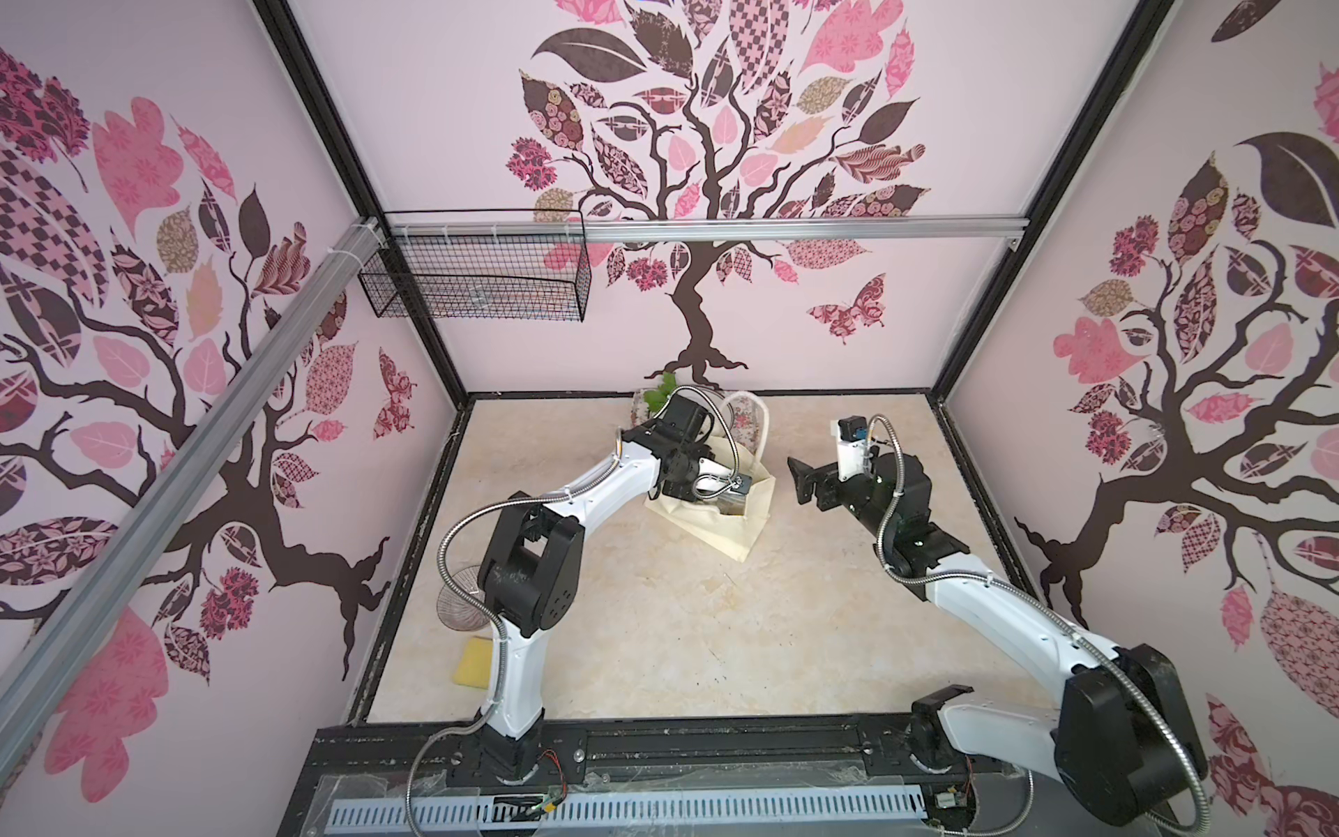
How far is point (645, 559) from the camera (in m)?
0.963
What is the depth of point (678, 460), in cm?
71.3
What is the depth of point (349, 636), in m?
0.858
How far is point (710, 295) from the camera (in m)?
1.083
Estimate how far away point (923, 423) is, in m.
1.186
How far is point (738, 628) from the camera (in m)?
0.878
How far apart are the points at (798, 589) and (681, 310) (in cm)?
63.3
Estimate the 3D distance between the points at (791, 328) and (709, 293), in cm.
21.8
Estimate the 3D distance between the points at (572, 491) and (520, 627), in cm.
15.2
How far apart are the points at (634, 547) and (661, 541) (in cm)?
5.4
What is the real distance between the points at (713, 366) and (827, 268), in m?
0.341
